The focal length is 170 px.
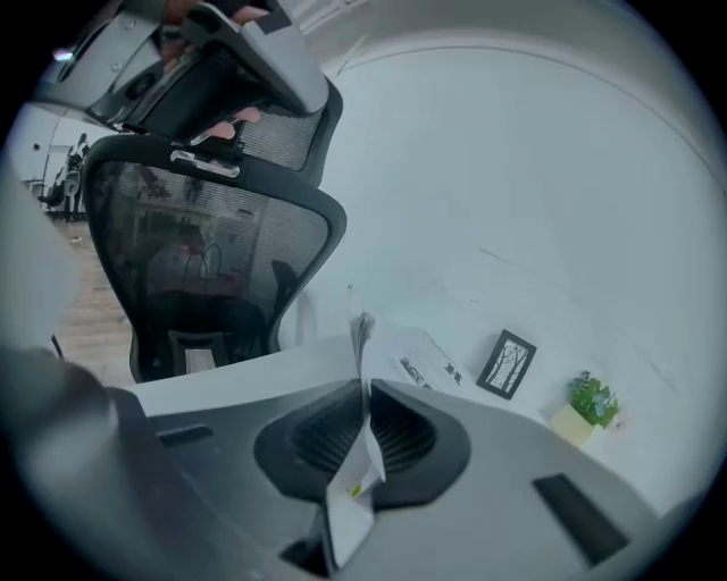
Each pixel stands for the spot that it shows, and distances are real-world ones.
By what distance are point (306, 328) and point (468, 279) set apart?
2.215 feet

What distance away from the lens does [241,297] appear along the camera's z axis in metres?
0.359

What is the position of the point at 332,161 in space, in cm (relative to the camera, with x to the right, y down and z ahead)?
(-16.0, -63.2, 69.9)

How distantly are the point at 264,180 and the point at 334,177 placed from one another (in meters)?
0.614

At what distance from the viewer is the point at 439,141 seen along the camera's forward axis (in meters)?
0.446

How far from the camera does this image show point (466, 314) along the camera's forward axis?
426 millimetres

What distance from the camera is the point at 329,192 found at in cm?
69.8

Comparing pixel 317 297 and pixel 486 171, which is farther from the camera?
pixel 317 297

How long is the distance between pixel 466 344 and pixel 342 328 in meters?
0.428

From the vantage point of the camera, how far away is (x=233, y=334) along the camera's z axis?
1.188ft

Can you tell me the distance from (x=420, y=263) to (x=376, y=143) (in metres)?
0.546

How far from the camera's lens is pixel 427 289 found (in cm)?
48.4

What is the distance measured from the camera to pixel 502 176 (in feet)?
1.171

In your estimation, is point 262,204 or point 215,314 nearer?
point 262,204

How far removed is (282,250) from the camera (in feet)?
1.037

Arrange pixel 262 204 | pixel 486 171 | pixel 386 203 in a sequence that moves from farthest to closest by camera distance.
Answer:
1. pixel 386 203
2. pixel 486 171
3. pixel 262 204

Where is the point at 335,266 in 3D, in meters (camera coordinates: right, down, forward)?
(-0.119, -0.107, 0.669)
